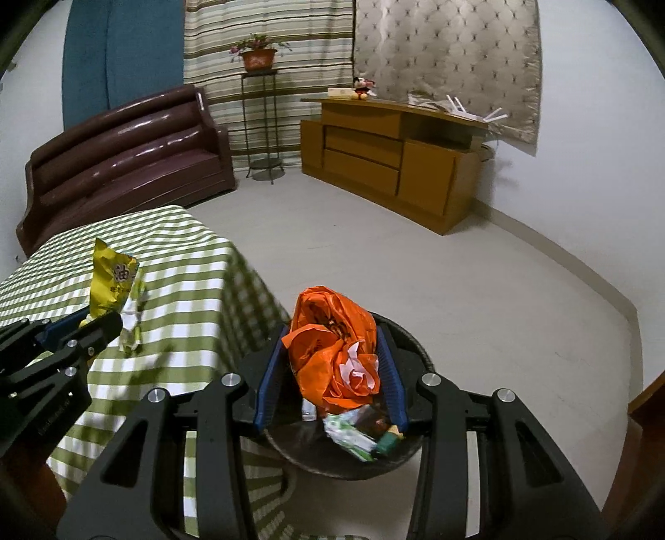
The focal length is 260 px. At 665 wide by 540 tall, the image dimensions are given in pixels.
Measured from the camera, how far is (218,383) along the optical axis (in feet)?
0.236

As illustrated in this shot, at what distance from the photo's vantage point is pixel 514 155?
3.942 ft

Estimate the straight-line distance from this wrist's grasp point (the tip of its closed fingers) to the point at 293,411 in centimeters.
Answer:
24.1

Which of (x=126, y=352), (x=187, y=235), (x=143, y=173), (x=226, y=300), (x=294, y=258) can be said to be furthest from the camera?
(x=143, y=173)

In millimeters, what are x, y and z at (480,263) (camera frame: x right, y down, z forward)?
(777, -30, 1198)

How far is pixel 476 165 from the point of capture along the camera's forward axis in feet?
4.212

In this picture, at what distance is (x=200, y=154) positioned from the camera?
167.0 centimetres

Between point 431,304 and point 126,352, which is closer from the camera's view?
point 126,352

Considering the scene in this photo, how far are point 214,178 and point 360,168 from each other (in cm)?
107.5

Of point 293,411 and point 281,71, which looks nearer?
point 293,411

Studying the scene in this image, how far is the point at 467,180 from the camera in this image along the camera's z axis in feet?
4.220

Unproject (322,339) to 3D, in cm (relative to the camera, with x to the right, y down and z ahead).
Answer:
(-0.4, 2.9, 10.3)

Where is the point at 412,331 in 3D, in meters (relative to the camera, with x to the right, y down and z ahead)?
(0.293, 0.228, 0.896)

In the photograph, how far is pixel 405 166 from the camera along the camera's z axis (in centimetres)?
133.2

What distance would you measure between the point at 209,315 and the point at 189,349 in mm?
38

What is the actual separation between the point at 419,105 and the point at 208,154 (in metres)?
1.587

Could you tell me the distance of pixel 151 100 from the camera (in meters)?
1.404

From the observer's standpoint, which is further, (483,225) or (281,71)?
(281,71)

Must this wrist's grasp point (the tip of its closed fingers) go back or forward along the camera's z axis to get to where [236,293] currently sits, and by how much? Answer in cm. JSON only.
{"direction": "forward", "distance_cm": 17.2}

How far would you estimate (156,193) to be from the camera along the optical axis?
1.423m

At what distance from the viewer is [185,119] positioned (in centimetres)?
168.9

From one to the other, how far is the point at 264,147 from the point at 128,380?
2.218 m

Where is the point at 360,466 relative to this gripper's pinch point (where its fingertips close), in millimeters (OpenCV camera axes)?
(30, 179, 90)

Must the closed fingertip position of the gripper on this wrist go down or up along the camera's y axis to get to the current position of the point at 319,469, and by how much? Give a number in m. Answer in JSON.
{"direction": "down", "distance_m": 0.168}

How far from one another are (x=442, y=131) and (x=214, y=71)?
1.994 meters

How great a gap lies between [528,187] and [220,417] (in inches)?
71.50

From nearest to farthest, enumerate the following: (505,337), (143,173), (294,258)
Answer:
1. (505,337)
2. (294,258)
3. (143,173)
